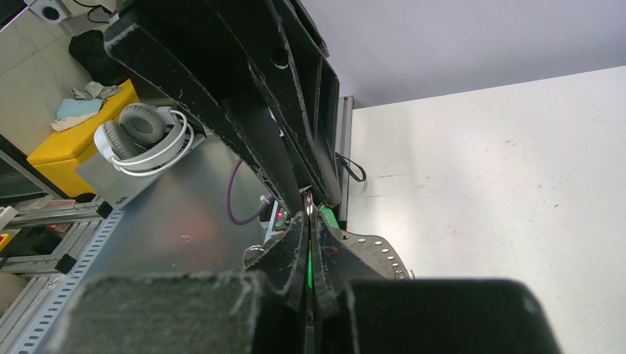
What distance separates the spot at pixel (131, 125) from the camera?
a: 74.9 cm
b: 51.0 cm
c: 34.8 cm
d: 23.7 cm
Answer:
a
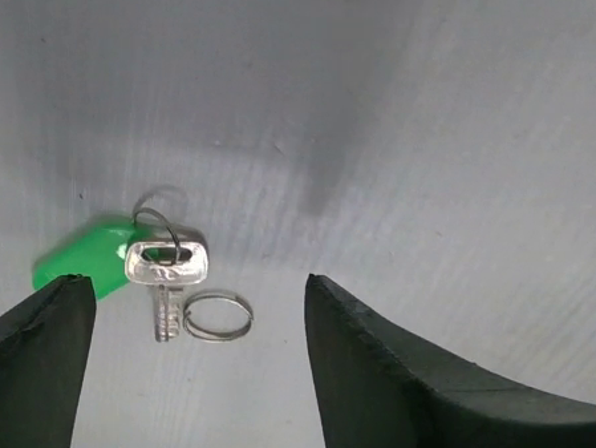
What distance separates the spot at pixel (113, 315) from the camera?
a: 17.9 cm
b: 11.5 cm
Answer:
a
